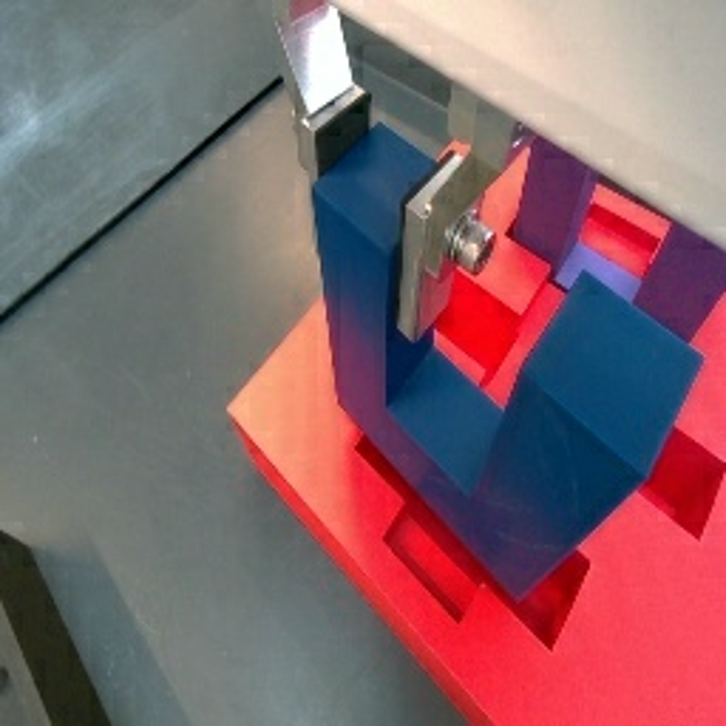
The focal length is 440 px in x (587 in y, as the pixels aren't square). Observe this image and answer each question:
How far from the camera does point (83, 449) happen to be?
0.948ft

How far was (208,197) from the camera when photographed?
0.382 m

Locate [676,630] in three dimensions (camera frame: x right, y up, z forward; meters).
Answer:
(0.125, -0.078, 0.170)

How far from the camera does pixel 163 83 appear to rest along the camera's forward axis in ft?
1.286

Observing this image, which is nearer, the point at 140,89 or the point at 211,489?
the point at 211,489

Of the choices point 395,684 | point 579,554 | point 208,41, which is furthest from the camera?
point 208,41

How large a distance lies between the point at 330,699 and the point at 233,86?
395 mm

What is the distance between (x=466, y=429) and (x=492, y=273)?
10.8 centimetres

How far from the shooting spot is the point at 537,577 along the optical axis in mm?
152

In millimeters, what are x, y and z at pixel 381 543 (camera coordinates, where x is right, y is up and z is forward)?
(12, -60, 195)

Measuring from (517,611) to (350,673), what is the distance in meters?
0.086

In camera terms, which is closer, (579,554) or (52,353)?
(579,554)

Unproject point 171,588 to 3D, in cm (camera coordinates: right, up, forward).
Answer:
(-10.3, -9.5, 24.7)

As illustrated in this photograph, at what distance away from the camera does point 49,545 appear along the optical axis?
263 mm

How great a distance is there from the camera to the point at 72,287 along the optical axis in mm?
352

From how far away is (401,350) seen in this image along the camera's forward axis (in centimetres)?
16.0

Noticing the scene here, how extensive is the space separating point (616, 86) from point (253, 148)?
1.262 ft

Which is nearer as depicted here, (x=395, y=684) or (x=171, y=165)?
(x=395, y=684)

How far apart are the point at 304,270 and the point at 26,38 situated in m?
0.264

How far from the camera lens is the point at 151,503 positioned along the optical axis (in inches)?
10.61

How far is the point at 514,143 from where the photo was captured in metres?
0.098

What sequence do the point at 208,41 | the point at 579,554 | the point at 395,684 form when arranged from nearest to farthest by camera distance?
1. the point at 579,554
2. the point at 395,684
3. the point at 208,41

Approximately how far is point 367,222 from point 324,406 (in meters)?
0.114
